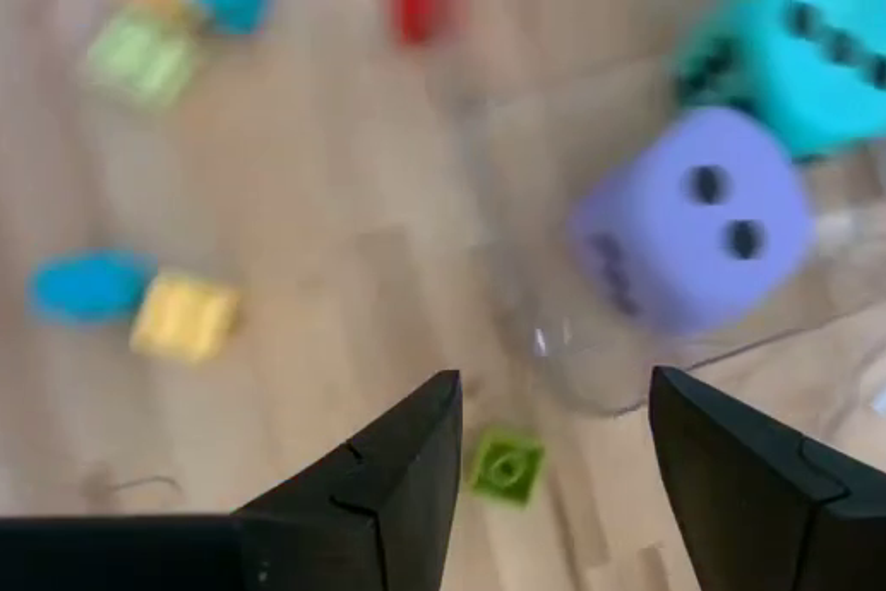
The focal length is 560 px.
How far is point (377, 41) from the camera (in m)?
0.291
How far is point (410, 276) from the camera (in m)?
0.289
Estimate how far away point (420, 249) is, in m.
0.290
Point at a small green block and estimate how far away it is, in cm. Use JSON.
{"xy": [508, 466], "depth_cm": 27.5}
